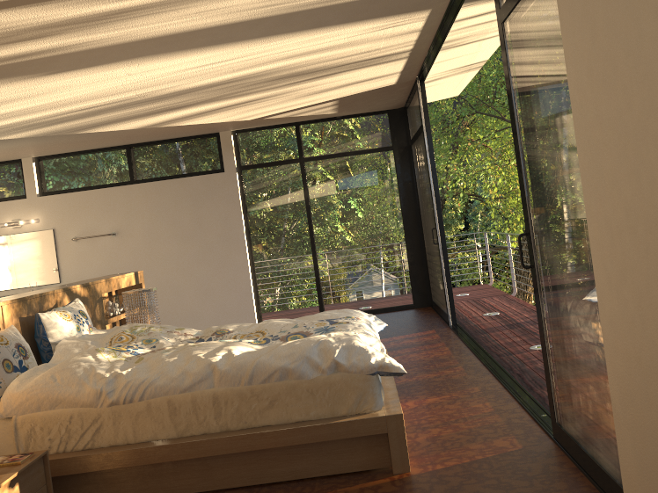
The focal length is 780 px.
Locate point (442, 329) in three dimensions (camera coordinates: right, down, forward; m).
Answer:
(1.11, 0.81, 7.60)

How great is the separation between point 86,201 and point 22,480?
6778 mm

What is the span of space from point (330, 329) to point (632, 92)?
2.53 m

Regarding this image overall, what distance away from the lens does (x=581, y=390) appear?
309cm

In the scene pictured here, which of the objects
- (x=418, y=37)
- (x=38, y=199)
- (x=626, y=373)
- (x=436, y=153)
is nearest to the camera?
(x=626, y=373)

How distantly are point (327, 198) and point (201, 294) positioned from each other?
196cm

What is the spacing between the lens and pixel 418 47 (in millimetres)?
6137

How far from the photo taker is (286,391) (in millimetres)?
3638

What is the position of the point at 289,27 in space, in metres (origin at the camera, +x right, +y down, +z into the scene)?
(-0.23, -1.27, 4.47)

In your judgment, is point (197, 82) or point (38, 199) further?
point (38, 199)

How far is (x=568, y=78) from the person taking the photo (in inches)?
101

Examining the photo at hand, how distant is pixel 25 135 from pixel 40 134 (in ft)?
0.35

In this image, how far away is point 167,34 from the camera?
394cm

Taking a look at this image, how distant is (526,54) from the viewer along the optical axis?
10.5 feet

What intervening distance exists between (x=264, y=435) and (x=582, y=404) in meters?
1.40

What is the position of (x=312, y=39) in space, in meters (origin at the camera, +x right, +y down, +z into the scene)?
(-0.10, -1.31, 4.88)

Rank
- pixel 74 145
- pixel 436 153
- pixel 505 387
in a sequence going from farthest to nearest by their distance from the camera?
1. pixel 436 153
2. pixel 74 145
3. pixel 505 387

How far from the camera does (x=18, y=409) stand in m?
3.71

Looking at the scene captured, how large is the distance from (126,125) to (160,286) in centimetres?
403

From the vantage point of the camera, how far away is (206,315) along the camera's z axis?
9605 millimetres

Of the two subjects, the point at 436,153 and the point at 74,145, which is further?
the point at 436,153

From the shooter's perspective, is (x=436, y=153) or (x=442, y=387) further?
(x=436, y=153)

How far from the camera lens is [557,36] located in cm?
274
